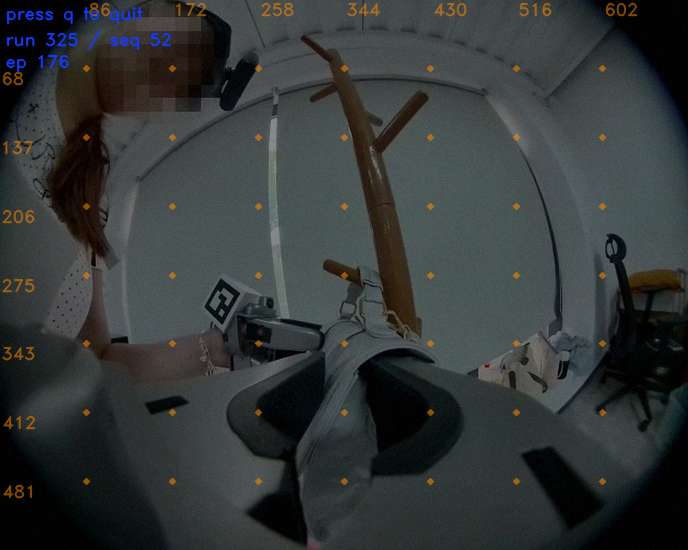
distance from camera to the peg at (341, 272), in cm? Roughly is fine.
The distance from the camera to the peg at (341, 272) is 20 cm.

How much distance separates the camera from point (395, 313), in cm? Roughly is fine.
Looking through the camera, point (395, 313) is about 15 cm away.

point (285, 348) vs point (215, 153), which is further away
In terms of distance to the camera, between point (285, 348) and point (215, 153) the larger belongs to point (215, 153).

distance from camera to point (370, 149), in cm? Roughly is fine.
In this image, the depth of point (370, 149) is roughly 16 cm.

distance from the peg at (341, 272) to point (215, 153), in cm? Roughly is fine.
In the real scene, the peg at (341, 272) and point (215, 153) are separated by 127 cm, point to point.

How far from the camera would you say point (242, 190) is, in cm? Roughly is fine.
Seen from the camera, point (242, 190) lies at a depth of 71 cm.

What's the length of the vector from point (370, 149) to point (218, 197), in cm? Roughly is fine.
Straight-line distance, point (370, 149) to point (218, 197): 96 cm.

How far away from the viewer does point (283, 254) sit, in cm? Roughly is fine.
From the viewpoint of this photo, point (283, 254) is 68 cm away.

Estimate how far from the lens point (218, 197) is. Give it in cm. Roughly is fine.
From the lens, point (218, 197) is about 72 cm away.

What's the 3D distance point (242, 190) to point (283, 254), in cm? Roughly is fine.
The 3D distance between point (242, 190) and point (283, 254) comes to 44 cm.

